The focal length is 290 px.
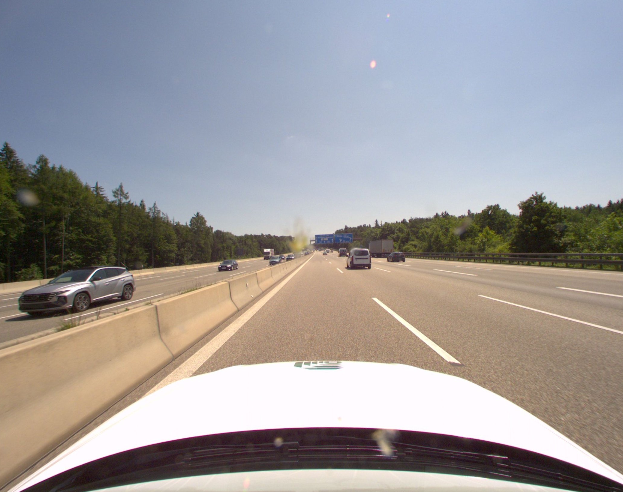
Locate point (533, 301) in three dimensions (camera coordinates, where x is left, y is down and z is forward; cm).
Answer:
(-625, 155, 811)

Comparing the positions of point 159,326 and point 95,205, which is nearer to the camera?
point 159,326

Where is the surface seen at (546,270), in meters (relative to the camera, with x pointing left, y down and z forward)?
(-15.91, 1.63, 19.55)

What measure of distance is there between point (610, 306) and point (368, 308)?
611 centimetres

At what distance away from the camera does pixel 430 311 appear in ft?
23.7

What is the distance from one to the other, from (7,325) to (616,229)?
40.1 metres

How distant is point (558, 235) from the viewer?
1257 inches

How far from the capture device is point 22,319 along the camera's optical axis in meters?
10.2

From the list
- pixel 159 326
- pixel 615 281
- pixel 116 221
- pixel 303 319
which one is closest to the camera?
pixel 159 326

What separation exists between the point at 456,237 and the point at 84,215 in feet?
256

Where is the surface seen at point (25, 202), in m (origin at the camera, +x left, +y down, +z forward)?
(54.26, -8.11, 55.74)

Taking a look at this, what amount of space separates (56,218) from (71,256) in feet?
30.1

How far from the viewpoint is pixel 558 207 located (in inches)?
1219

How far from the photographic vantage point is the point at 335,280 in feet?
51.6

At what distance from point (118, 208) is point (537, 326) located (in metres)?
89.6

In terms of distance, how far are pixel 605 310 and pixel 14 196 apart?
3193 inches

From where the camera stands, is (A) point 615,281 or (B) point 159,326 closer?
(B) point 159,326

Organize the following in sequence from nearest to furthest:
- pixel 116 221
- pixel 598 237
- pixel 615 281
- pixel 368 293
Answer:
pixel 368 293 < pixel 615 281 < pixel 598 237 < pixel 116 221

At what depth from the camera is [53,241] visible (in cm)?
6397

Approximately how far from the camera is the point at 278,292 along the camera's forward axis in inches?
449

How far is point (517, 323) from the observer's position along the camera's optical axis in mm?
5780

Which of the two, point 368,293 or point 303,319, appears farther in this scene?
point 368,293

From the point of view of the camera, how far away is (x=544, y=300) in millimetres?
8255
